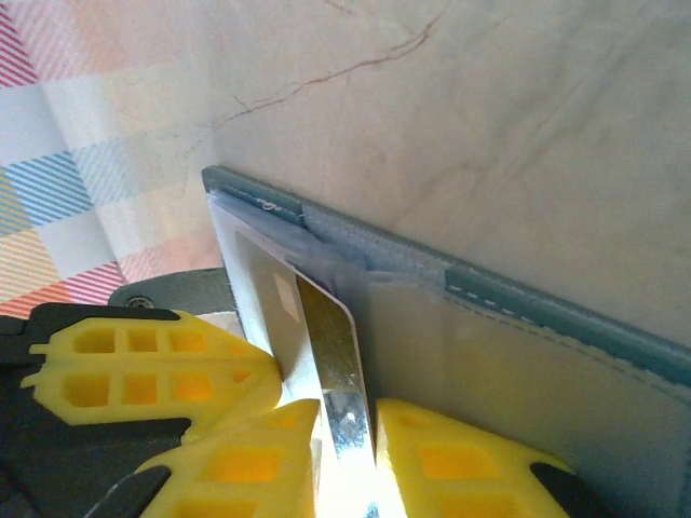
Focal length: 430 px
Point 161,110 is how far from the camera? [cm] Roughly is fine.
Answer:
16 centimetres.
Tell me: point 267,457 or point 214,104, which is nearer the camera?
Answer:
Point 267,457.
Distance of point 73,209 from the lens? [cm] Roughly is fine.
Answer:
60 centimetres.
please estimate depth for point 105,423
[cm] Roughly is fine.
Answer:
9 centimetres.
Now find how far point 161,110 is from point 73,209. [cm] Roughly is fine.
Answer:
54 centimetres.
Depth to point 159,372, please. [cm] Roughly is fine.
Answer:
11 centimetres.
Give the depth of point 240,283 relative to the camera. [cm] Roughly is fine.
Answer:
13 centimetres.
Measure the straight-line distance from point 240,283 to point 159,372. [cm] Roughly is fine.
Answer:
3 centimetres.
